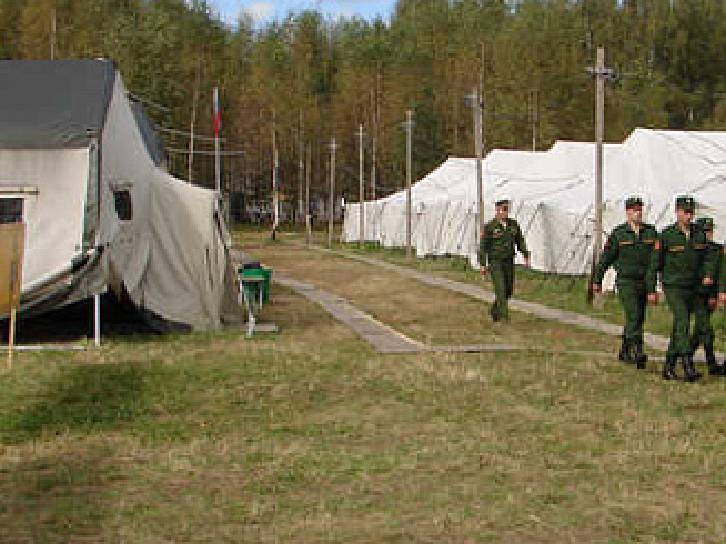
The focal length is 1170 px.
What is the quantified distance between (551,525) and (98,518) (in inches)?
109

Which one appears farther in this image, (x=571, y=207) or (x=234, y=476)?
(x=571, y=207)

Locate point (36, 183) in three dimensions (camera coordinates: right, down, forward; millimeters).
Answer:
(-4583, -1256, 16684)

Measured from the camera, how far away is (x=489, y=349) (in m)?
15.4

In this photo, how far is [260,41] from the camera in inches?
2993

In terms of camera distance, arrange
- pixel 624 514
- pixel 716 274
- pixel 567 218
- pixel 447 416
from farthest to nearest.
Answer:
pixel 567 218 > pixel 716 274 > pixel 447 416 > pixel 624 514

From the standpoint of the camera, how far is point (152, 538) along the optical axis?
6903 mm

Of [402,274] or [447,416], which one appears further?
[402,274]

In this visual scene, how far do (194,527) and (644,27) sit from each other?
73411mm

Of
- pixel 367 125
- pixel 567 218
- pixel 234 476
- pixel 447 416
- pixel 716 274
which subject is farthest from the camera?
pixel 367 125

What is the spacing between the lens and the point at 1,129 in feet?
54.8

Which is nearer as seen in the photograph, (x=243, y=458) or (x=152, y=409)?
(x=243, y=458)

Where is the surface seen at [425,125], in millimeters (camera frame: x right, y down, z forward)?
(3707, -8743, 69622)

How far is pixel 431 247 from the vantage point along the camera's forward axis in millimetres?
42502

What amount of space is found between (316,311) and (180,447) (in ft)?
40.3

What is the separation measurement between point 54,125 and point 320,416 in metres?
7.83

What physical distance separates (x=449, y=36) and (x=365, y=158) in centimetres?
933

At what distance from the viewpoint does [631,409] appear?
36.1 feet

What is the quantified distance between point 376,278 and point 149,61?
29336 millimetres

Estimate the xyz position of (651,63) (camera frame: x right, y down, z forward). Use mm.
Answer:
(18535, -13397, 74208)

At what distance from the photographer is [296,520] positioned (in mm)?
7255

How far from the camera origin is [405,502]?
25.1 ft

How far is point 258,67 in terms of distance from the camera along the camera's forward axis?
2785 inches
